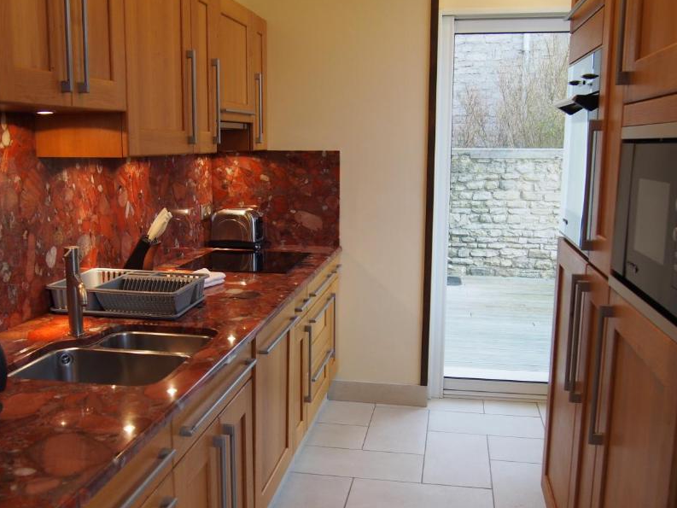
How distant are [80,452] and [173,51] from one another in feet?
5.57

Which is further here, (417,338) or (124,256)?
(417,338)

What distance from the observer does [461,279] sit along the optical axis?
171 inches

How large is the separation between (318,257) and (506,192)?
120 centimetres

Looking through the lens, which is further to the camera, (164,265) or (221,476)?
(164,265)

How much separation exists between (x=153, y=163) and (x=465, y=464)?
198 centimetres

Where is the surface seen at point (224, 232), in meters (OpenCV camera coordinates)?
(-0.60, -0.11, 3.87)

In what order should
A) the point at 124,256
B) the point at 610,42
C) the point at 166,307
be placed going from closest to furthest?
1. the point at 610,42
2. the point at 166,307
3. the point at 124,256

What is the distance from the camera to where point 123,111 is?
2257 millimetres

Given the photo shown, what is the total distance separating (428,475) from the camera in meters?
3.33

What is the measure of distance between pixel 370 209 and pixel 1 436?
112 inches

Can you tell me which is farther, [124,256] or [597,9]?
[124,256]

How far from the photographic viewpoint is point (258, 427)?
2.50 meters

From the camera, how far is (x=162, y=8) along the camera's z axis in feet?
8.39

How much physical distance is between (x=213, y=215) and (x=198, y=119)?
111 cm

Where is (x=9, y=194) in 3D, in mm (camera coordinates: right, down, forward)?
(-989, -180, 2200)

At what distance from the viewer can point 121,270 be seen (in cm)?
269

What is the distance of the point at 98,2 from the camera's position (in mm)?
2092

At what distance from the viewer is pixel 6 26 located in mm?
1691

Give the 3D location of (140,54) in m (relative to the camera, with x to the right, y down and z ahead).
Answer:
(-0.63, -0.64, 2.36)

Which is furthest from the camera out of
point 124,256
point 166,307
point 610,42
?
point 124,256

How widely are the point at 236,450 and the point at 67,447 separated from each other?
920 millimetres

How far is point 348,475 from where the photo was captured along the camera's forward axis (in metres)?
3.30
